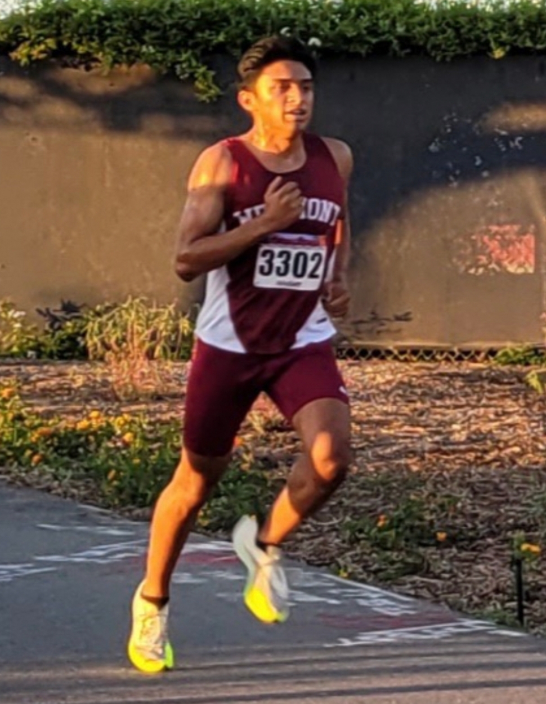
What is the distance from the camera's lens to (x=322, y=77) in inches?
510

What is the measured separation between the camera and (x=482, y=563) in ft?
23.2

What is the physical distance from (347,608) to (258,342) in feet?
4.52

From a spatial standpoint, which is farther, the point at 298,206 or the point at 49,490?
the point at 49,490

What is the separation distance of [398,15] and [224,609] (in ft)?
23.5

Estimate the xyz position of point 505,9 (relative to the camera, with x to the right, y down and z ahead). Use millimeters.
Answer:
(1648, -2428, 12703)

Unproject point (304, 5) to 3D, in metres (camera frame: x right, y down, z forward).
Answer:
(0.22, -2.47, 12.81)

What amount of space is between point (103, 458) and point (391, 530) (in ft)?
7.03

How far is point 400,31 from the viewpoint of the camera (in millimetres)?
12664

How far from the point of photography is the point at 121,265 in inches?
524

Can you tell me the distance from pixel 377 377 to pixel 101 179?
282cm

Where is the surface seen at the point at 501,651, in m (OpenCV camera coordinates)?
(0.74, 0.97, 5.81)

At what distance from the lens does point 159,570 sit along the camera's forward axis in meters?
5.63

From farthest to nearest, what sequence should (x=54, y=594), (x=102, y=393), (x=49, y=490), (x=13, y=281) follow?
(x=13, y=281)
(x=102, y=393)
(x=49, y=490)
(x=54, y=594)

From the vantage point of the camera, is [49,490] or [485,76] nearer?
[49,490]

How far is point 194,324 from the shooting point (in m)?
12.9

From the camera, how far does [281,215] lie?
5266mm

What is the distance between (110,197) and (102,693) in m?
8.27

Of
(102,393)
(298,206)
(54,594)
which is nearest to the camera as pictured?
(298,206)

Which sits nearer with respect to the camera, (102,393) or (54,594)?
(54,594)

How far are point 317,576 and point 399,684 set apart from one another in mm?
1469

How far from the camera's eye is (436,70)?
12891 millimetres

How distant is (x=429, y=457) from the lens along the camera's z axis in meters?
9.07
